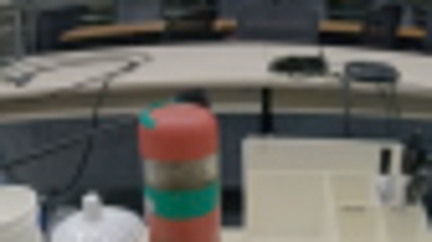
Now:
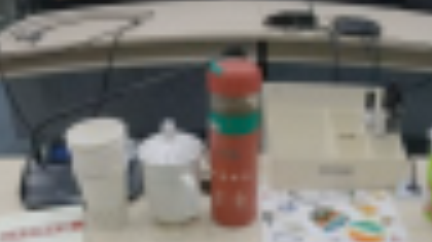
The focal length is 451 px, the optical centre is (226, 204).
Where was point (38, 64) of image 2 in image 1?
[22, 109]
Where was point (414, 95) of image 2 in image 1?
out of view
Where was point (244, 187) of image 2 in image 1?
out of view
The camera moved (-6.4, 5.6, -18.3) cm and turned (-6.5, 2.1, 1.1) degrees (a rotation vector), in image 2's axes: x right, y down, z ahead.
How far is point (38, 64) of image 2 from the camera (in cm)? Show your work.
Same point in image 1: (22, 109)
Lens distortion: too large to triangulate
Estimated depth: about 166.6 cm
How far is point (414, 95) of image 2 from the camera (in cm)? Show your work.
Same point in image 1: out of view, so can't triangulate
Estimated depth: about 212.3 cm
